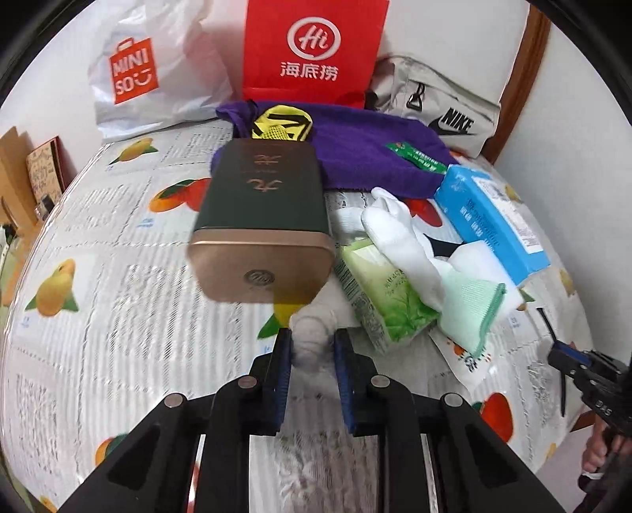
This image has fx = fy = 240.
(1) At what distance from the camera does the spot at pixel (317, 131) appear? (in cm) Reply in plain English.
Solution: Relative to the camera, the spot at pixel (317, 131) sits at a depth of 32.6 cm.
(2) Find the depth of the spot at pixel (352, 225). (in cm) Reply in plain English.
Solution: The distance between the lens and the spot at pixel (352, 225) is 19.4 cm.
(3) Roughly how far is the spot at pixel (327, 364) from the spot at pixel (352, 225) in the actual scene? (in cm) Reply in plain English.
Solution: A straight line from the spot at pixel (327, 364) to the spot at pixel (352, 225) would be 11.9 cm long.
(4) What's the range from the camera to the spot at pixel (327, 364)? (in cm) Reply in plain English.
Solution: From the lens, the spot at pixel (327, 364) is about 11.3 cm away.
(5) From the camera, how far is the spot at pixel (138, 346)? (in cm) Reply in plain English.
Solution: The camera sees the spot at pixel (138, 346) at a depth of 12.9 cm.
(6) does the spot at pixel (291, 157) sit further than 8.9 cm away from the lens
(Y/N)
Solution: Y.
